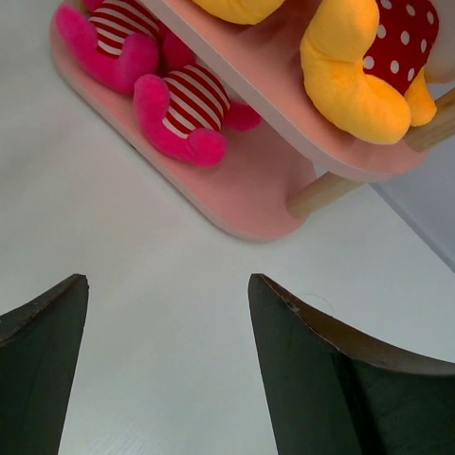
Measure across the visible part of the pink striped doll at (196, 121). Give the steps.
Actual span ≈ 10.2 cm
Opposite edges: (148, 75), (226, 149)
Span in pixels = √((226 - 148)² + (149 - 75)²) = 108 px
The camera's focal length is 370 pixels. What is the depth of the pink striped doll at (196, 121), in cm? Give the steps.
Depth = focal length · actual span / span in pixels = 370 · 10.2 / 108 = 34.9 cm
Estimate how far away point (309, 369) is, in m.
0.085
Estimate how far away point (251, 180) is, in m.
0.442
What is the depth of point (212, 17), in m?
0.271
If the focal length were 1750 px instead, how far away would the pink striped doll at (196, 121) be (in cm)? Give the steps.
Depth = focal length · actual span / span in pixels = 1750 · 10.2 / 108 = 165.3 cm
